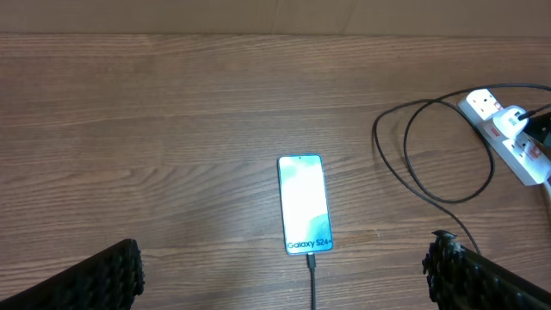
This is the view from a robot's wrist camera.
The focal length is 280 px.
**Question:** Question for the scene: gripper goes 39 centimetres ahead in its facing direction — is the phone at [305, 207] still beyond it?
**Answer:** no

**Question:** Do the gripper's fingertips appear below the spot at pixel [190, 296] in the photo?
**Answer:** No.

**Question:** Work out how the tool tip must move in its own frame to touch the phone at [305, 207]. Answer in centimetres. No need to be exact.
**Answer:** You'd move 5 centimetres right, 20 centimetres down and 30 centimetres forward.

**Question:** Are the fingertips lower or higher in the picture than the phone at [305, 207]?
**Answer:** In the picture, the fingertips appear lower than the phone at [305, 207].

